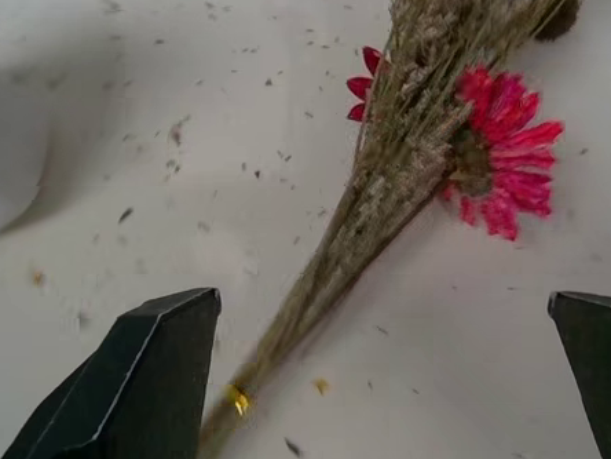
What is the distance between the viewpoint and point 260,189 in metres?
0.216

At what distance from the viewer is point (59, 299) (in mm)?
202

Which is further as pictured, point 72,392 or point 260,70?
point 260,70

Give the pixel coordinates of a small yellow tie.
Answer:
(236, 400)

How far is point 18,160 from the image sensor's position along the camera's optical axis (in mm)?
200

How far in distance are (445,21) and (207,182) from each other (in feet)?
0.349

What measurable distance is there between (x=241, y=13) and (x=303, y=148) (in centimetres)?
7.7

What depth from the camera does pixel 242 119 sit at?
230mm

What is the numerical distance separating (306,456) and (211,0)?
0.201 m

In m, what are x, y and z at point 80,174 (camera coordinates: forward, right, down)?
(0.222, -0.089, -0.022)

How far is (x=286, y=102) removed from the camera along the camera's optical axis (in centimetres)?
23.2

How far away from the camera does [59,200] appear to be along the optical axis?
0.713 feet

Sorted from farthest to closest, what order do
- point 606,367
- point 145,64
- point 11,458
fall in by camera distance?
point 145,64, point 606,367, point 11,458

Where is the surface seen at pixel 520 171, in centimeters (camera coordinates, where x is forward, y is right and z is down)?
(17.9, 7.3, -2.0)

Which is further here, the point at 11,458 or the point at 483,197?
the point at 483,197

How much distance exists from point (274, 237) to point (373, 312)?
47mm

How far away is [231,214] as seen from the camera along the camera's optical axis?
212mm

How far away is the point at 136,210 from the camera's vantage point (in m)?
0.215
